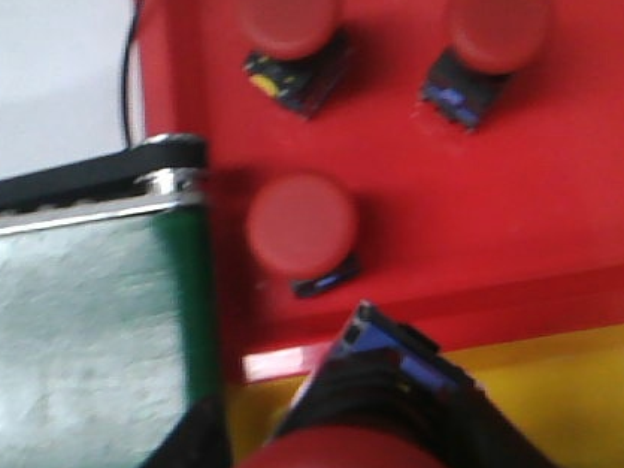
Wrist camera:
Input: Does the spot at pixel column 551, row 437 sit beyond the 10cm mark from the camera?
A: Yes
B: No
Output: A
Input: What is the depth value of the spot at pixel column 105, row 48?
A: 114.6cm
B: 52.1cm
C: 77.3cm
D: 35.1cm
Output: D
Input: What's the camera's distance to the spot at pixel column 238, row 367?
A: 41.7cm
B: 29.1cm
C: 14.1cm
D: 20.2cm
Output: B
